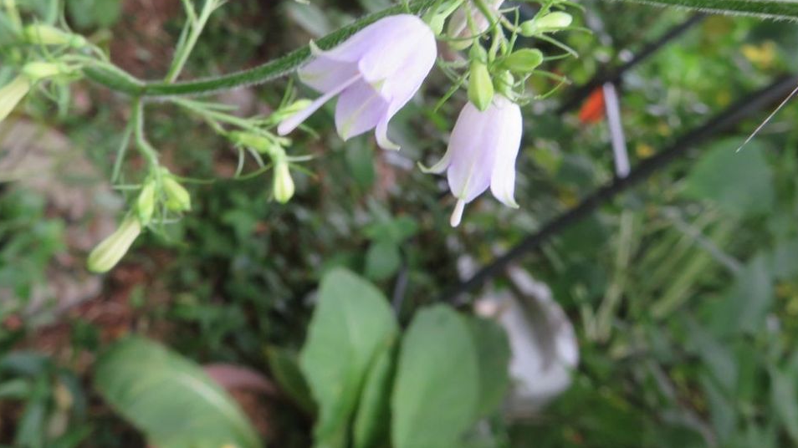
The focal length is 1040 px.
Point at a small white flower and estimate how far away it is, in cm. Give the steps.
Pixel: (370, 75)
Endpoints: (280, 133), (431, 31)
Size in the image = √((431 - 280)² + (133 - 31)²) = 182 px
True size ≈ 2.7 cm
Distance from the camera = focal length · true size / size in the image = 1040 · 2.7 / 182 = 15.4 cm
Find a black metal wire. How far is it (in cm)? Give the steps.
Pixel: (628, 180)
Endpoints: (442, 297), (797, 78)
Size in the image = √((797 - 442)² + (297 - 78)²) = 417 px
True size ≈ 13.0 cm
Distance from the camera = focal length · true size / size in the image = 1040 · 13.0 / 417 = 32.4 cm
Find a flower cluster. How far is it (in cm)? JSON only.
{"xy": [418, 36], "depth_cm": 15.1}
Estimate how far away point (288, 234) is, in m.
0.395
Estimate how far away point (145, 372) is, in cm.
32.6
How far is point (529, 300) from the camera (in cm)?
45.5
